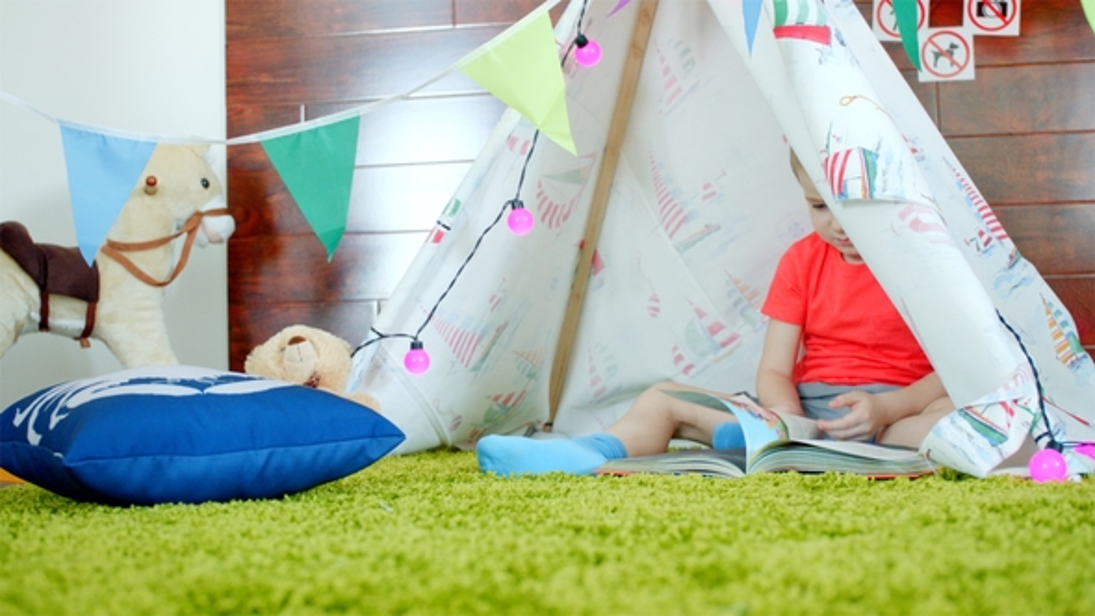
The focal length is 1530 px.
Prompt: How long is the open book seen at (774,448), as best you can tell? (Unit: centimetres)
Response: around 35.4 centimetres

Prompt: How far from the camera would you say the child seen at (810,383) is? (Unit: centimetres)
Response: around 208.6 centimetres

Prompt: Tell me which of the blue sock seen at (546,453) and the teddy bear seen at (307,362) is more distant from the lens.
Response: the teddy bear

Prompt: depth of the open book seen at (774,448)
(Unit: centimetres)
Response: around 167.0 centimetres

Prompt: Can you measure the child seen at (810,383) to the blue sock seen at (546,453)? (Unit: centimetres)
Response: around 52.9 centimetres

